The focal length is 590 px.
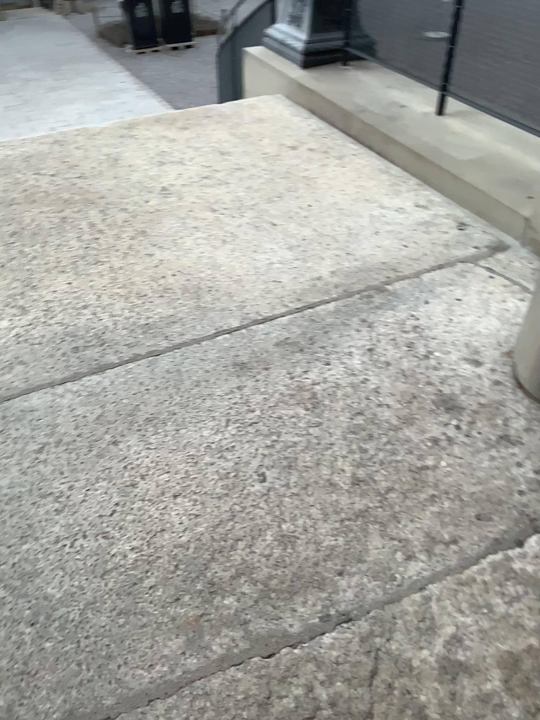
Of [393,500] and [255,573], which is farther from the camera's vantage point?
[393,500]

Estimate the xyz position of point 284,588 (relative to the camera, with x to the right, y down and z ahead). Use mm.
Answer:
(37, 570, 1440)

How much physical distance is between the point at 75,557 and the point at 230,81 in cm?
407

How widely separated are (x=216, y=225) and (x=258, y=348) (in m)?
0.95

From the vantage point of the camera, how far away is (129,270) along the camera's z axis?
256 centimetres

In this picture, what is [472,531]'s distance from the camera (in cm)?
156

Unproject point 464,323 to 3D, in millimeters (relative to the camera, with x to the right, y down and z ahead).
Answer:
(734, -109, 2236)

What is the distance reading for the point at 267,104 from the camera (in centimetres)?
427

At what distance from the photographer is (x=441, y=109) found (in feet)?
11.3

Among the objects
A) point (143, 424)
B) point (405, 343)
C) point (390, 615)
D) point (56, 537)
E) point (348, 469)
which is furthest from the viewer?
point (405, 343)

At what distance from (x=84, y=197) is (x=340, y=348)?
1761 millimetres

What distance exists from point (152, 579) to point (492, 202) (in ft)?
7.41

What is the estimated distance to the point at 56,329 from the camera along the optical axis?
225 cm

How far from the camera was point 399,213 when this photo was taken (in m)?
2.89

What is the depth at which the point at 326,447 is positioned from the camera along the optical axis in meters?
1.79

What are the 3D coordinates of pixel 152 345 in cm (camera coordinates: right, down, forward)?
(-42, -2, 216)

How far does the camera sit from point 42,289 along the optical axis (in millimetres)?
2455

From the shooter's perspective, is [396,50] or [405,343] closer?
[405,343]

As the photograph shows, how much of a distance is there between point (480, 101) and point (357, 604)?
277 cm

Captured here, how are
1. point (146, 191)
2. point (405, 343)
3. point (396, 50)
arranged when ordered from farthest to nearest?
point (396, 50) → point (146, 191) → point (405, 343)

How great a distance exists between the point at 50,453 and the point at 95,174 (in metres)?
2.06

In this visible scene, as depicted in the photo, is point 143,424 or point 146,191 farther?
point 146,191

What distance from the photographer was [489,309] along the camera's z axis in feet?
7.56
